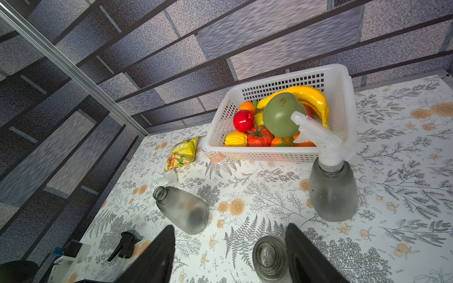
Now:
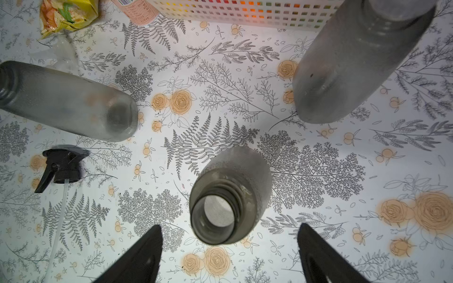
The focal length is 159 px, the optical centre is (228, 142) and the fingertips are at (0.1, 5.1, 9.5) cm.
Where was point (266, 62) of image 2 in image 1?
[291, 181]
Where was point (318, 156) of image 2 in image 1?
[344, 249]
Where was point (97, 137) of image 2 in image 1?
[185, 229]
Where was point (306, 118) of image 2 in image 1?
[324, 217]
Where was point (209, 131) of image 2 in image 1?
[257, 228]
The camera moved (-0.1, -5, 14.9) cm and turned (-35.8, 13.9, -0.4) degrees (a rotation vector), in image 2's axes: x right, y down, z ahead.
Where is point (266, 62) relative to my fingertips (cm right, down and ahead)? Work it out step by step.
Same point in image 1: (291, 181)
Lens distortion: small, but non-square pixels can throw off triangulation
Depth: about 24.4 cm
Right of the camera: about 5.9 cm
Down from the camera: about -11.5 cm
From the fingertips = (right, down, depth) - fingertips = (5.9, -11.5, 24.4) - (0.1, 5.1, 9.5) = (5.8, -16.6, 14.9) cm
Between the fingers? no
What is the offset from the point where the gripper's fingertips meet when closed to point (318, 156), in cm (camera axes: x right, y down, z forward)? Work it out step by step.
Same point in image 1: (344, 249)
Lens distortion: small, but non-square pixels can throw off triangulation
Depth: about 21.8 cm
Right of the camera: about 12.3 cm
Down from the camera: about 1.7 cm
From the fingertips = (right, down, depth) - fingertips = (12.3, 1.7, 21.8) - (0.1, 5.1, 9.5) = (12.2, -3.4, 12.3) cm
Between the fingers? no
